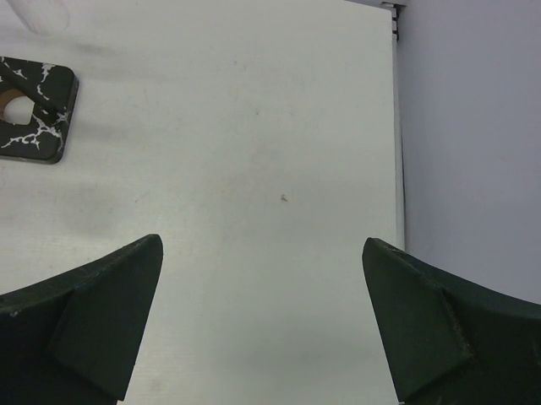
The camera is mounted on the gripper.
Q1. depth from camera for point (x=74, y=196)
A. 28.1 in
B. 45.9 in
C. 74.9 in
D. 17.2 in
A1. D.

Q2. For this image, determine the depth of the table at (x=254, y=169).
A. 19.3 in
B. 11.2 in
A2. A.

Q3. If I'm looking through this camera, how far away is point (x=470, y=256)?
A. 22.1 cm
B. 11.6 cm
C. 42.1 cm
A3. C.

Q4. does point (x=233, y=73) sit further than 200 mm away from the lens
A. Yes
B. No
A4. A.

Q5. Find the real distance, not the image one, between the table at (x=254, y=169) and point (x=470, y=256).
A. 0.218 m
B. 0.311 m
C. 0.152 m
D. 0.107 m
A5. B.

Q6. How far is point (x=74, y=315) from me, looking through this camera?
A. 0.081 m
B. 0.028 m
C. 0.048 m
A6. A.

